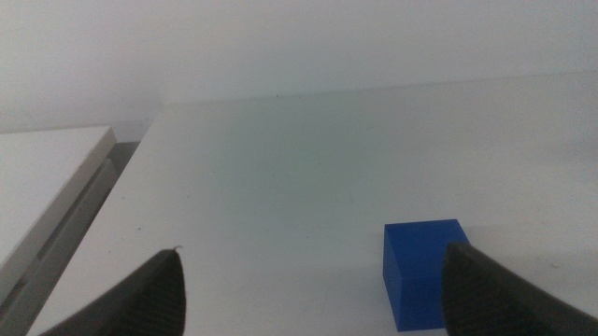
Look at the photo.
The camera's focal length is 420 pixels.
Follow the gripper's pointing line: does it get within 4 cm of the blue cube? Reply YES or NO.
NO

